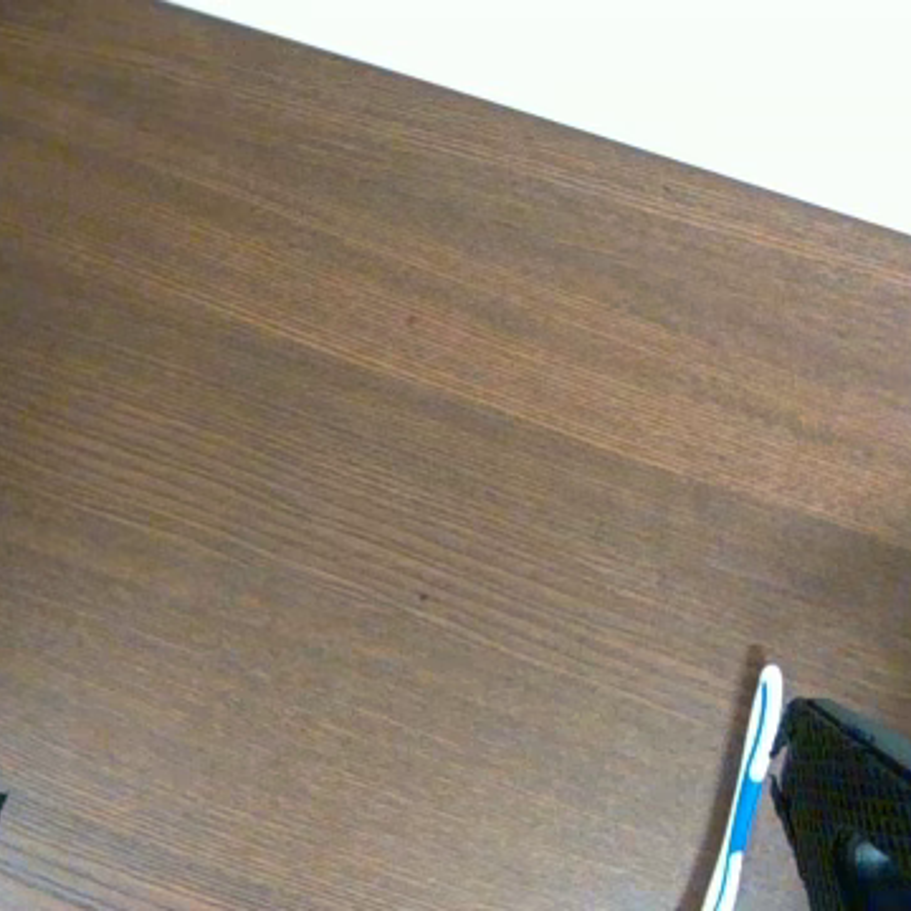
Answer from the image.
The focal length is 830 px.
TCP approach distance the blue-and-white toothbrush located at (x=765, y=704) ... 20.8 cm
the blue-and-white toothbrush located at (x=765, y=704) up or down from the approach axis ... down
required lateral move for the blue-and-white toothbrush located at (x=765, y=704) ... right
